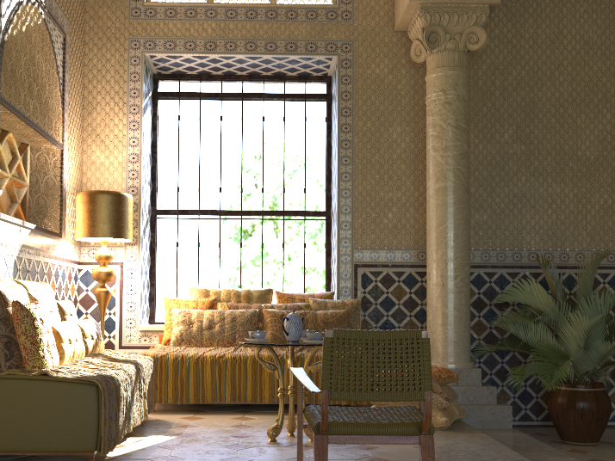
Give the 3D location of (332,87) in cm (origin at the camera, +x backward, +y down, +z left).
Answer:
(-1195, -221, -39)

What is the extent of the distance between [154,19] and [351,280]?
4741mm

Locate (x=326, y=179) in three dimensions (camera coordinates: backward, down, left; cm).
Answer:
(-1202, -80, -30)

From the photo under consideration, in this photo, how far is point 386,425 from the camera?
4573mm

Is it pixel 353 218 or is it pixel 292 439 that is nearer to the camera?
pixel 292 439

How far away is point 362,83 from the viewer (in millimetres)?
11212

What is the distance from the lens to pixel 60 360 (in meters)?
6.84

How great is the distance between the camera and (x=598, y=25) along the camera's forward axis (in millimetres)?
11497

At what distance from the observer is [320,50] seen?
11229 mm

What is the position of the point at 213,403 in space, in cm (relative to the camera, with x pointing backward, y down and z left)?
(-944, 218, 118)

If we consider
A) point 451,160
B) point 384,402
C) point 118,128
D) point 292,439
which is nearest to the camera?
point 292,439

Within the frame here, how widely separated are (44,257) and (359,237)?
4.38m

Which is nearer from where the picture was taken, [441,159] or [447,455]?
[447,455]

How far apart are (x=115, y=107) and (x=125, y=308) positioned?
2902mm

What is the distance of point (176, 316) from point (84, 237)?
1566 millimetres

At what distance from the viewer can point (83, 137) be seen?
1091 cm

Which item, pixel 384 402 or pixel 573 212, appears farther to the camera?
pixel 573 212

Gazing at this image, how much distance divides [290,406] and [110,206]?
3767mm

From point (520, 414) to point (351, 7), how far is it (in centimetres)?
636

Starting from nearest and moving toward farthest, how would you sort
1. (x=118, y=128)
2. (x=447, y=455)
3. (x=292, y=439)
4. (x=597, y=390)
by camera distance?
(x=447, y=455) → (x=292, y=439) → (x=597, y=390) → (x=118, y=128)

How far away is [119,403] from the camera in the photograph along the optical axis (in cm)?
658

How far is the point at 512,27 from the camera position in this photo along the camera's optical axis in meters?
11.4

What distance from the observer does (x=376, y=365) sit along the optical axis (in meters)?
4.43
